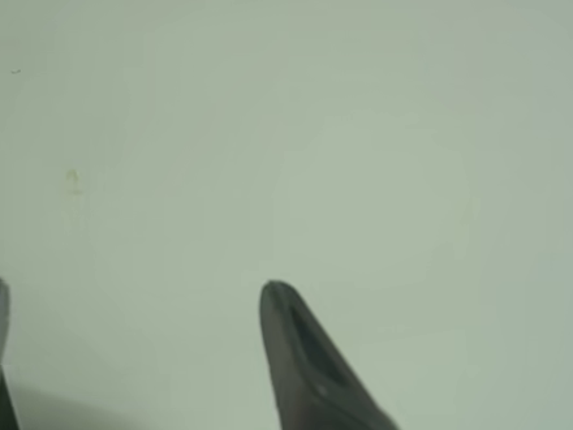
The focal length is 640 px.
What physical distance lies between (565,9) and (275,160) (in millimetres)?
279

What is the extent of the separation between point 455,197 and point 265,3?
10.53 inches

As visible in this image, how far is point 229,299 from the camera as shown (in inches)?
28.18

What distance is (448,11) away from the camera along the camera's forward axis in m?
0.626

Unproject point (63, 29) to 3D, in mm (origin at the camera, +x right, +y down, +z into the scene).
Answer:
(-217, -185, 605)

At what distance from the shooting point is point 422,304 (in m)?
0.729

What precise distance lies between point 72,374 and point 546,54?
60.4cm

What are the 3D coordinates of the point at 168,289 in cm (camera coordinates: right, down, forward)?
(-13.2, 8.5, 70.9)

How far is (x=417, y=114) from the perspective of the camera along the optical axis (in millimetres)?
657

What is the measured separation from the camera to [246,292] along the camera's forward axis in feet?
2.338

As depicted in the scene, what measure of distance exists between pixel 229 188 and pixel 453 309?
0.276 m

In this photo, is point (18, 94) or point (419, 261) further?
point (419, 261)

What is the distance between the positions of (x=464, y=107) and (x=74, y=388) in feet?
1.764

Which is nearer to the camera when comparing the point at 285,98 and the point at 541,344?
the point at 285,98

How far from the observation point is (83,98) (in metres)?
0.630

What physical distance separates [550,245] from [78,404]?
56.2 cm

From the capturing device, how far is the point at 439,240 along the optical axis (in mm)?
704

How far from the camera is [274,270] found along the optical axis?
0.701m

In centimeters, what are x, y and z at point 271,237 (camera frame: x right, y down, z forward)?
(-1.7, 2.5, 69.4)

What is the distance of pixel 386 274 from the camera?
714 mm
